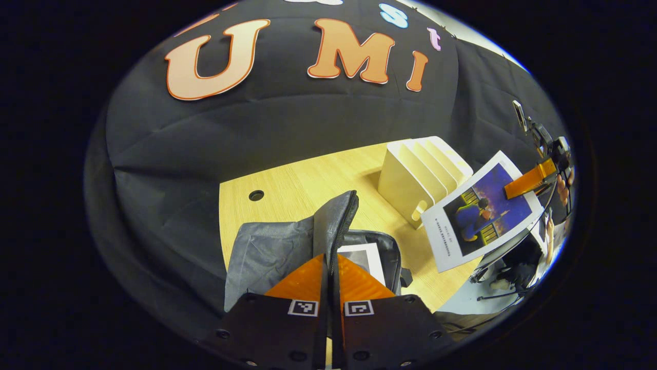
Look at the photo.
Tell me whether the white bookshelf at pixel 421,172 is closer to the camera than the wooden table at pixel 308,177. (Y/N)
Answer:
Y
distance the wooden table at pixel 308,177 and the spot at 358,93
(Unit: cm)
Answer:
around 44.7 cm
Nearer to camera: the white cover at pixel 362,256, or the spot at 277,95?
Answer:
the white cover at pixel 362,256
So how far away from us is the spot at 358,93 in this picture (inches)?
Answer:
around 21.9 in
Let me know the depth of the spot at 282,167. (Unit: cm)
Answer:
around 67.6 cm
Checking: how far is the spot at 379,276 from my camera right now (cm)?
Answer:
around 31.8 cm
